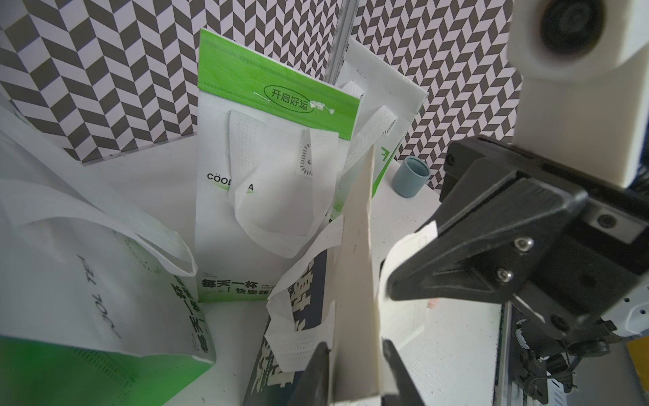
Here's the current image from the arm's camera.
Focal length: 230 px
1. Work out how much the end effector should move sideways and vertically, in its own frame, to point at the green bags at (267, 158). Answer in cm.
6.1 cm left / 4.6 cm up
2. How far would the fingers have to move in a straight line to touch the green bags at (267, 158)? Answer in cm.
approximately 14.2 cm
